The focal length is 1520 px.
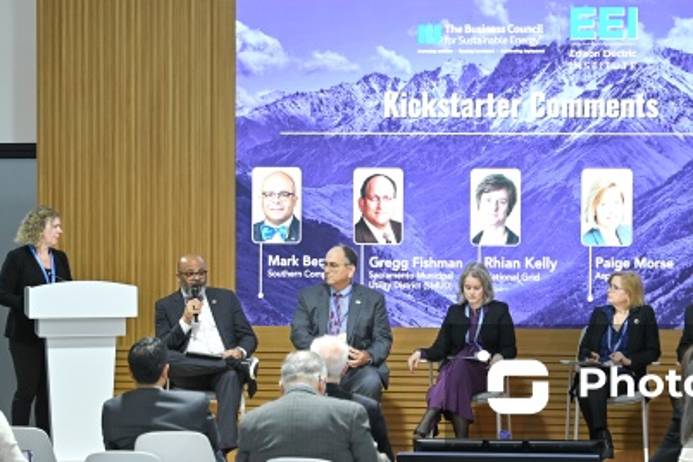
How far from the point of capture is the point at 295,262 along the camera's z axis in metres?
10.8

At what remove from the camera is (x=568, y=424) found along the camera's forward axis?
10.1 m

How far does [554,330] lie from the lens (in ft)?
34.6

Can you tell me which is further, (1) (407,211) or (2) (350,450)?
(1) (407,211)

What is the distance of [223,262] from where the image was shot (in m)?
10.8

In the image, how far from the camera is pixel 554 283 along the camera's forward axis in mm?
10557

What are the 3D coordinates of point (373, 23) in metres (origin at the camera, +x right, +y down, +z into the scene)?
(0.19, -1.47, 10.78)

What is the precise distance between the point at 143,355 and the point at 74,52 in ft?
15.1

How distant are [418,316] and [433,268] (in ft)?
1.18

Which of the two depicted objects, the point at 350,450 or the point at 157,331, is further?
the point at 157,331

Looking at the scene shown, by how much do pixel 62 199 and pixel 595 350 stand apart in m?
3.94

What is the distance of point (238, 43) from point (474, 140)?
182 centimetres

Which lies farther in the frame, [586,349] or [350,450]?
[586,349]

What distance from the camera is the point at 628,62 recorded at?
10521 millimetres

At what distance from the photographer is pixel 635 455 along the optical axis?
10.1 metres

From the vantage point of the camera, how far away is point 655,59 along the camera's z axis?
34.5 ft

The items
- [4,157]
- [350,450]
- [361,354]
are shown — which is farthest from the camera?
[4,157]

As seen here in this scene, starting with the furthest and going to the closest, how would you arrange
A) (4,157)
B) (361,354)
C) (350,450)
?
(4,157), (361,354), (350,450)

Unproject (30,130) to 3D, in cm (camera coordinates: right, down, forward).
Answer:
(-233, -74, 1131)

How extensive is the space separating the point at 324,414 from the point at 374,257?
15.0 feet

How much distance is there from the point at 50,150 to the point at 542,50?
357 cm

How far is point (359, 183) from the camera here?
1072 cm

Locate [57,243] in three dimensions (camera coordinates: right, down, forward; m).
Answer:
(-2.07, 0.09, 10.98)
